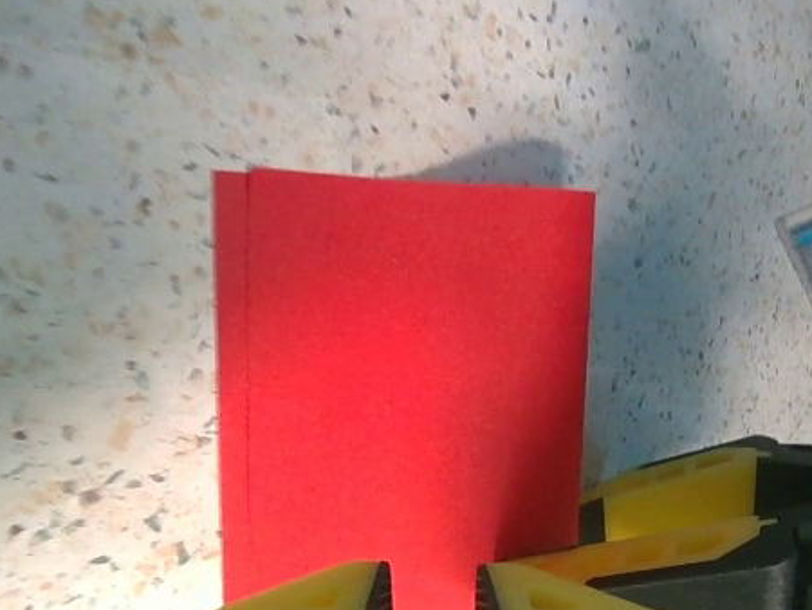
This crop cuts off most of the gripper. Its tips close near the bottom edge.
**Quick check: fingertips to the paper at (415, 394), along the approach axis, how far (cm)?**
Close to 6.5 cm.

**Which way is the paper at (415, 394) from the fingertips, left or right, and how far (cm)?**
0.4 cm to the left.

